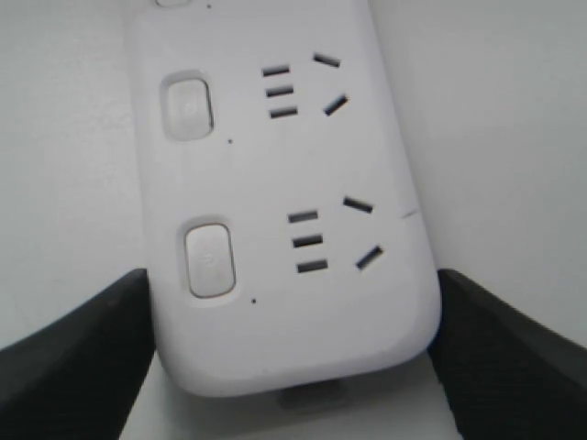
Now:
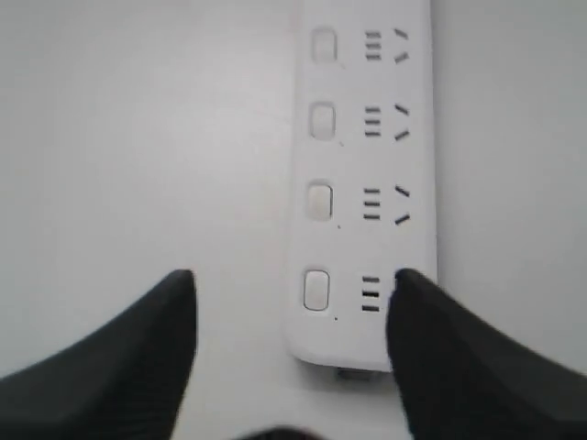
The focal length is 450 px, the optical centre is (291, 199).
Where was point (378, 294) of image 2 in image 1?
[321, 239]
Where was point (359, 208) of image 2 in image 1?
[258, 100]
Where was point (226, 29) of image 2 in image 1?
out of view
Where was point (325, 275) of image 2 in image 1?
[221, 230]
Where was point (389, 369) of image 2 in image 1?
[370, 368]
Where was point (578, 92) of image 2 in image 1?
out of view
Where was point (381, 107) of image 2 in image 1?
out of view
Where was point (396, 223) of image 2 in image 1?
[325, 110]
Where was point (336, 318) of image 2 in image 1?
[254, 300]
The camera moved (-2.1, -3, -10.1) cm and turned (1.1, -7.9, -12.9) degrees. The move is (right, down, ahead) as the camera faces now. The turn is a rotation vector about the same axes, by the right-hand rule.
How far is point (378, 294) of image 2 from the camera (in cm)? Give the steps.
Same point in image 1: (321, 239)
Lens distortion: small
Corrected for the turn = (321, 239) rotated by (-1.1, 7.9, 12.9) degrees = (373, 261)
Parallax in y = 261 - 294 = -33 px
Pixels from centre = 261 - 199 = 62 px
Depth = (focal length · move down - pixels from centre · move ahead) / parallax = (450 · (-3) - 62 · (-10.1)) / (-33) = (-1350 - (-626.2)) / (-33) = -723.8 / (-33) = 21.9 cm
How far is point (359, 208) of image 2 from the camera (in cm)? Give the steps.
Same point in image 1: (258, 100)
Lens distortion: small
Corrected for the turn = (258, 100) rotated by (-1.1, 7.9, 12.9) degrees = (342, 111)
Parallax in y = 111 - 208 = -97 px
Pixels from centre = 111 - 199 = -88 px
Depth = (focal length · move down - pixels from centre · move ahead) / parallax = (450 · (-3) - (-88) · (-10.1)) / (-97) = (-1350 - 888.8) / (-97) = -2238.8 / (-97) = 23.1 cm
